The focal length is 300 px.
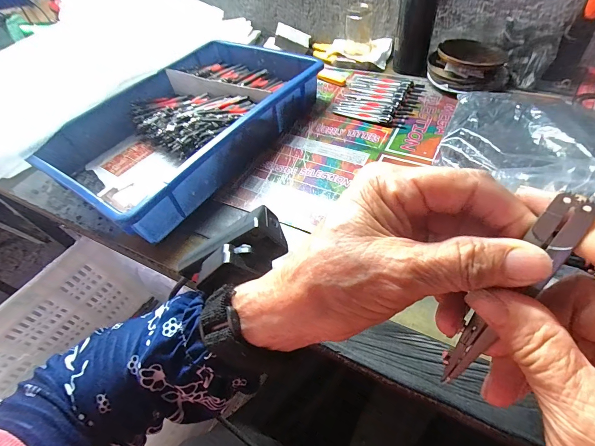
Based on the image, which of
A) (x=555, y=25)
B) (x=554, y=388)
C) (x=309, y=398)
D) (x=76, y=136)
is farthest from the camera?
(x=555, y=25)

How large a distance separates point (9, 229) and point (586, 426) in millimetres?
1637

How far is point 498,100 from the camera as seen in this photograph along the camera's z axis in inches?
16.83

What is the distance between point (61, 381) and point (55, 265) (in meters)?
0.442

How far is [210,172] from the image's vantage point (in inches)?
16.38

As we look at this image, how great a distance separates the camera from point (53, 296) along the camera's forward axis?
0.564 meters

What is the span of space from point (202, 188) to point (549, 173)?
0.423 metres

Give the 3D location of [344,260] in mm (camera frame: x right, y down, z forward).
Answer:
(20, 15, 122)

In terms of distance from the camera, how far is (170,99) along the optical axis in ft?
1.875

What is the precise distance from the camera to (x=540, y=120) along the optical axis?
0.380m

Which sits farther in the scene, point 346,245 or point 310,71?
point 310,71

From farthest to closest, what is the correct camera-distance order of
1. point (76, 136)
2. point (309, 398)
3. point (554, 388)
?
point (76, 136), point (309, 398), point (554, 388)

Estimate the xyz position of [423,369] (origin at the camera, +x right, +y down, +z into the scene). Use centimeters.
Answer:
(11.4, 13.2, 26.7)

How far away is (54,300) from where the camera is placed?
570 millimetres

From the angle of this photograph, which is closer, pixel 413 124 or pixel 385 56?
pixel 413 124

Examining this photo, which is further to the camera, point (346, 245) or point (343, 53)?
point (343, 53)

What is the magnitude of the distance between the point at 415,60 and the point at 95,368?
670 millimetres

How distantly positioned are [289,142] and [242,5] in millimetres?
458

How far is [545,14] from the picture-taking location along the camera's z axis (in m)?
0.497

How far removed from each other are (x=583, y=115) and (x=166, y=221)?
557 mm

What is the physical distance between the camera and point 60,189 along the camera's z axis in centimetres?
47.6

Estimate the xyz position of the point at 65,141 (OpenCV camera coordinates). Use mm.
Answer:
(-345, -121, 444)

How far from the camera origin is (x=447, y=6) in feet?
1.806
